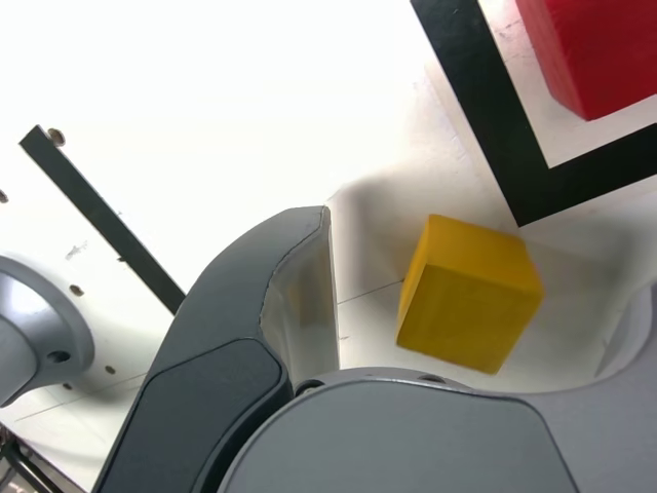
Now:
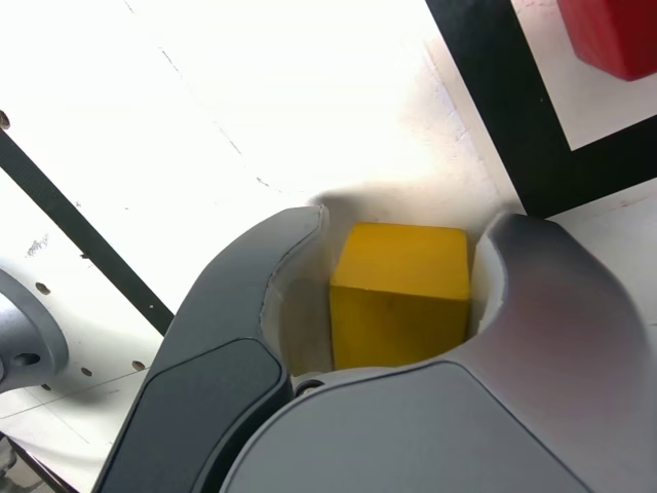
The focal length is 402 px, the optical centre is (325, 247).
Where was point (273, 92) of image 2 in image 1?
[305, 119]
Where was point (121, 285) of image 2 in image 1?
[153, 285]
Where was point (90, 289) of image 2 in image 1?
[123, 290]
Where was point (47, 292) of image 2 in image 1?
[80, 293]
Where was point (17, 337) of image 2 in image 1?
[51, 336]
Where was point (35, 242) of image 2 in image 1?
[74, 247]
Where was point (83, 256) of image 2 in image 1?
[120, 259]
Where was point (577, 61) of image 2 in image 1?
[553, 101]
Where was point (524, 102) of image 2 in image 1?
[511, 129]
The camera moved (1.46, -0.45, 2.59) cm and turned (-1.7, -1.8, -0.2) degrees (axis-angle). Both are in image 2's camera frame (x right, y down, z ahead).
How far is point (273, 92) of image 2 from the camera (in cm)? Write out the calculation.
In image 1: (305, 119)
Lens distortion: small
Corrected for the turn = (305, 119) rotated by (1.7, 1.8, 0.2) degrees = (318, 106)
Shift in x = 318 - 273 = 45 px
Pixels from centre = 318 - 325 = -7 px
Depth = (focal length × move right - pixels from centre × move ahead) / shift = (402 × 1.46 - (-7) × 2.59) / 45 = (586.92 - (-18.13)) / 45 = 605.05 / 45 = 13.4 cm
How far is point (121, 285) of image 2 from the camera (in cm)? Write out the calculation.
In image 1: (153, 285)
Lens distortion: small
Corrected for the turn = (153, 285) rotated by (1.7, 1.8, 0.2) degrees = (168, 272)
Shift in x = 168 - 121 = 47 px
Pixels from centre = 168 - 325 = -157 px
Depth = (focal length × move right - pixels from centre × move ahead) / shift = (402 × 1.46 - (-157) × 2.59) / 47 = (586.92 - (-406.63)) / 47 = 993.55 / 47 = 21.1 cm
